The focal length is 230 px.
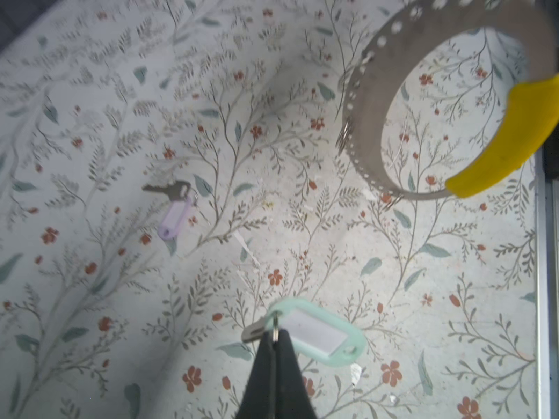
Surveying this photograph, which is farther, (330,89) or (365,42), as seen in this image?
(365,42)

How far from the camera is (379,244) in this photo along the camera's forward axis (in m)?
0.241

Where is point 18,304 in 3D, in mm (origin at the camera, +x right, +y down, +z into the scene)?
(-246, 83, 215)

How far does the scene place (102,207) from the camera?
0.817 feet

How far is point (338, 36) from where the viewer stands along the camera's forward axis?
0.347 metres

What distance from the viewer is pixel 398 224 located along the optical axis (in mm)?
249

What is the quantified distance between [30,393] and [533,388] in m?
0.421

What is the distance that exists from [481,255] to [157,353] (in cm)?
32.0

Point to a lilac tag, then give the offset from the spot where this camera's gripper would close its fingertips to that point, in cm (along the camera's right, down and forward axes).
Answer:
(174, 210), offset (-10.9, -5.0, 15.5)

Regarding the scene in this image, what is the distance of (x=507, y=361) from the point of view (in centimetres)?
20.8

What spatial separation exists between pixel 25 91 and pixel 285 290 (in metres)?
0.413

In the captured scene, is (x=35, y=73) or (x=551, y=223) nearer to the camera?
(x=551, y=223)

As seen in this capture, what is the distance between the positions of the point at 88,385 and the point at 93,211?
6.00 inches

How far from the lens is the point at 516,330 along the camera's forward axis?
21.6cm

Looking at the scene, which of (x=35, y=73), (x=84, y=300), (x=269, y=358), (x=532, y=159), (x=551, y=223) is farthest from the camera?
(x=35, y=73)

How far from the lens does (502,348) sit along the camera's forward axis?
0.692 ft

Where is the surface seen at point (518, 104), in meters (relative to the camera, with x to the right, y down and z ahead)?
(0.100, -0.041, 0.100)

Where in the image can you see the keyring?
[370, 119]

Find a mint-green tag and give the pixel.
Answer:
(316,333)

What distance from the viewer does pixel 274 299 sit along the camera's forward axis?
0.725 feet
